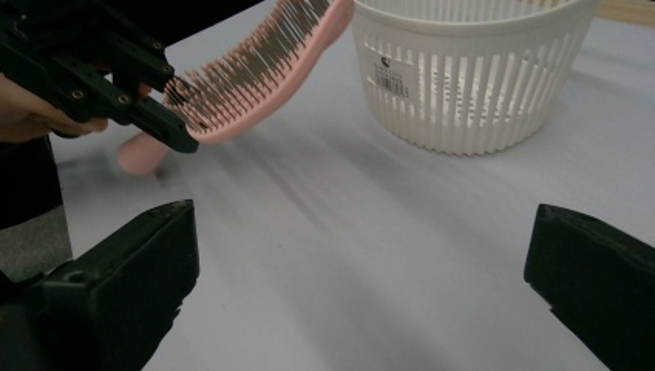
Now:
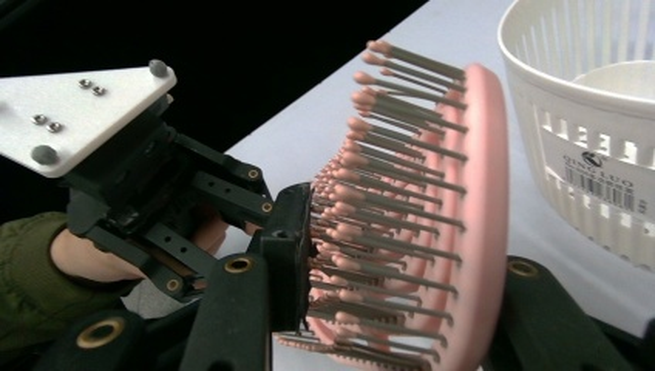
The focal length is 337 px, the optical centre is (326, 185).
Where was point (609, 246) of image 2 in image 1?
[399, 134]
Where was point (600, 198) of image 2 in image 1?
[391, 92]
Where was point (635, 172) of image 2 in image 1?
[402, 67]
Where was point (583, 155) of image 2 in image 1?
[381, 60]
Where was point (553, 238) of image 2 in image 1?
[372, 132]
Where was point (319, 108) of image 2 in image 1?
[209, 45]
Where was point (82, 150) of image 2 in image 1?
out of view
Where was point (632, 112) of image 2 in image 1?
[397, 25]
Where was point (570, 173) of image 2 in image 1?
[377, 77]
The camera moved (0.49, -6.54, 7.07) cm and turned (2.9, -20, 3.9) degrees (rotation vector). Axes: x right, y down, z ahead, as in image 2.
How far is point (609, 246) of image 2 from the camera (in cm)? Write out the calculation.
Same point in image 1: (399, 134)
Lens distortion: small
With the camera's turn undone = (399, 134) rotated by (-2.9, 20, -3.9) degrees = (533, 135)
Parallax in y = 135 - 246 = -111 px
Pixels from centre = 135 - 185 = -50 px
Depth = (focal length · move down - pixels from centre · move ahead) / parallax = (337 · (-6.54) - (-50) · 7.07) / (-111) = (-2203.98 - (-353.5)) / (-111) = -1850.48 / (-111) = 16.7 cm
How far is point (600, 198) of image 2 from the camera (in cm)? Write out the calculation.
Same point in image 1: (391, 92)
Lens distortion: small
With the camera's turn undone = (391, 92) rotated by (-2.9, 20, -3.9) degrees = (518, 90)
Parallax in y = 90 - 198 = -108 px
Pixels from centre = 90 - 185 = -95 px
Depth = (focal length · move down - pixels from centre · move ahead) / parallax = (337 · (-6.54) - (-95) · 7.07) / (-108) = (-2203.98 - (-671.65)) / (-108) = -1532.33 / (-108) = 14.2 cm
